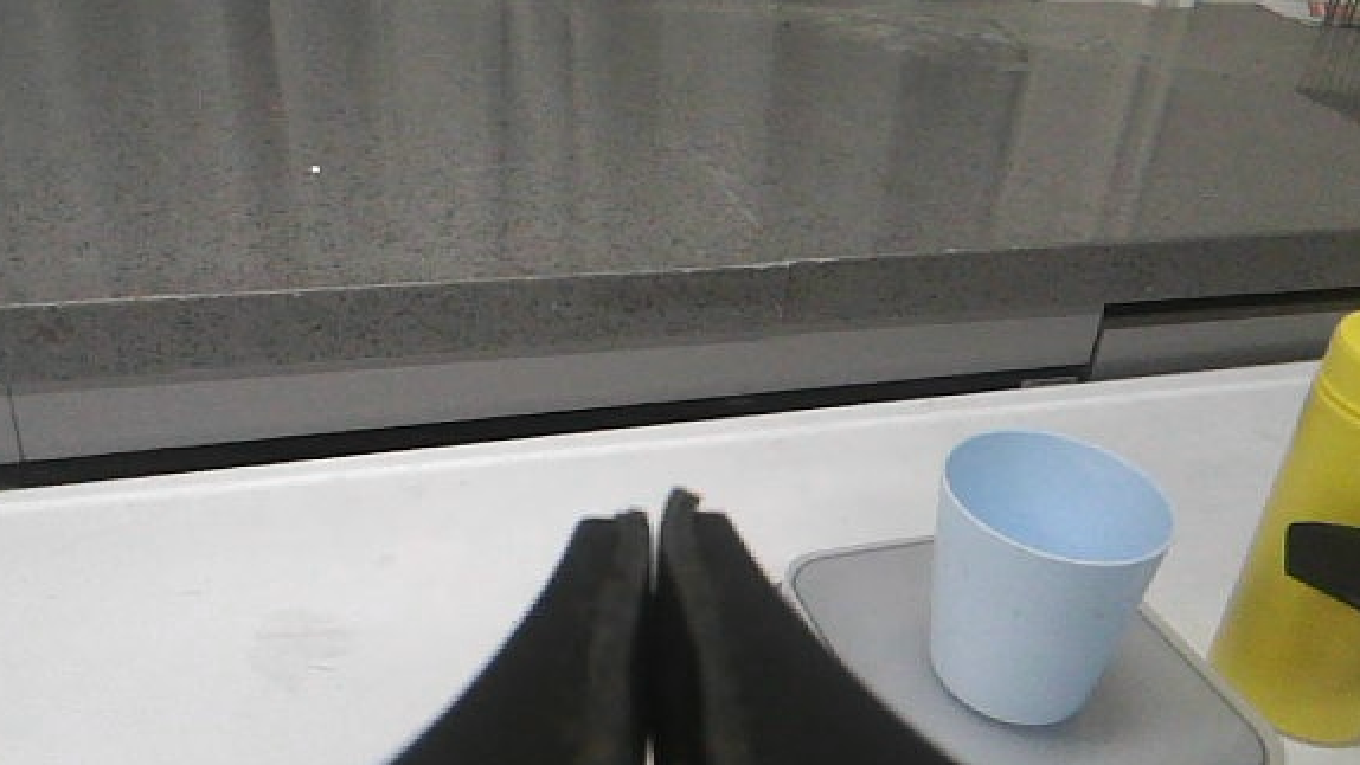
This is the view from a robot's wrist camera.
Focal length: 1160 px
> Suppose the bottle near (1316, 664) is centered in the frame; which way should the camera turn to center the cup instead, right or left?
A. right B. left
B
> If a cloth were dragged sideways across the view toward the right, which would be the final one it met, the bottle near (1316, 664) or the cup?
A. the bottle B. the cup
A
